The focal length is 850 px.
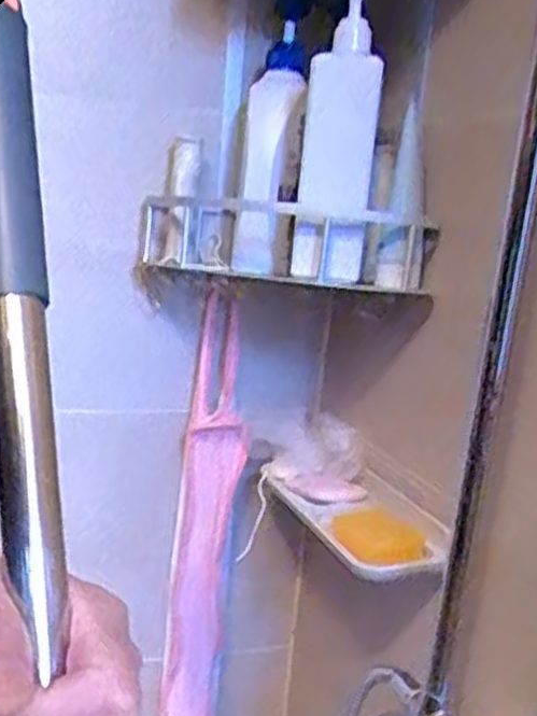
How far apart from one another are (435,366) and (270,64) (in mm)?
313

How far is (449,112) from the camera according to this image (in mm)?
693

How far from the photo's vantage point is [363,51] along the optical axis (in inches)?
28.55

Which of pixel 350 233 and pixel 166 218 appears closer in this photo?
pixel 350 233

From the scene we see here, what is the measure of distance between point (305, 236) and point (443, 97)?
0.503 ft

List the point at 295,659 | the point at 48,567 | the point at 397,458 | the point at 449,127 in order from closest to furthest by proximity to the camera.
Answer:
the point at 48,567 < the point at 449,127 < the point at 397,458 < the point at 295,659

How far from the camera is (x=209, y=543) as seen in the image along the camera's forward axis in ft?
2.915

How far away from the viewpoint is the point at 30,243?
320 millimetres

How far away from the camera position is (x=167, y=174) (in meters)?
0.817

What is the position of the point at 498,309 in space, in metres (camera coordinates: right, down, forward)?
(0.146, -0.030, 0.551)

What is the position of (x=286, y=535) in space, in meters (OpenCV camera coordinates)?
(0.021, 0.206, 0.970)

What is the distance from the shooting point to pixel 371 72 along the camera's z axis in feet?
2.354

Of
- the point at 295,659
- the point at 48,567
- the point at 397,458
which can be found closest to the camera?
the point at 48,567

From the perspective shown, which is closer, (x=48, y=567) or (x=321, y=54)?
(x=48, y=567)

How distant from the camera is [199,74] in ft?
2.657

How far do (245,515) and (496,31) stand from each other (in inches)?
19.93

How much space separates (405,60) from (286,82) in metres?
0.104

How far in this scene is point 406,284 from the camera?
28.48 inches

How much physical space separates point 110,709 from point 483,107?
1.698 ft

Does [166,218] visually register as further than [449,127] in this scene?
Yes

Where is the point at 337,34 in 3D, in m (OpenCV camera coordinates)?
(0.057, -0.271, 0.744)

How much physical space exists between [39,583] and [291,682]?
0.792 metres

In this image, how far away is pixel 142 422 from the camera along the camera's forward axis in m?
0.889
